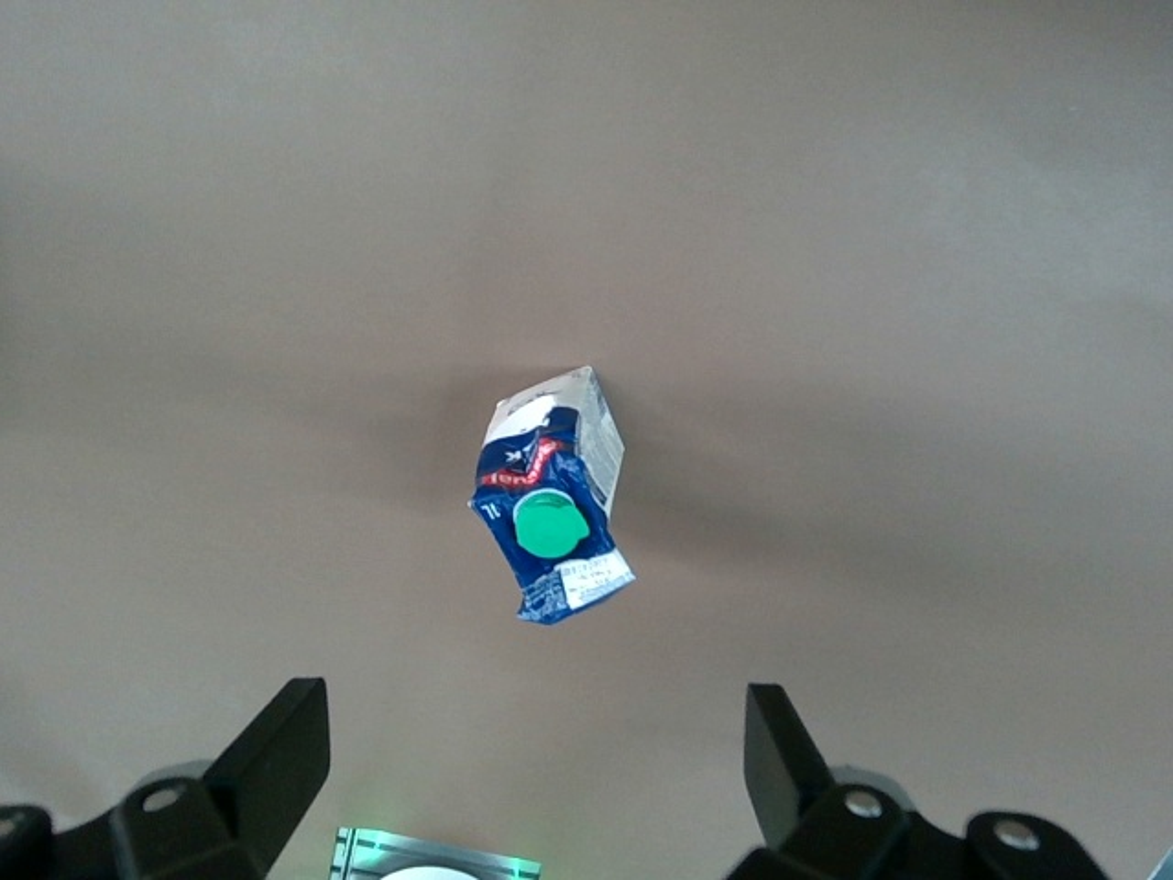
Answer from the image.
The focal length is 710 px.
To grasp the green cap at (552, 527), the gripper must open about 3.4 centimeters.
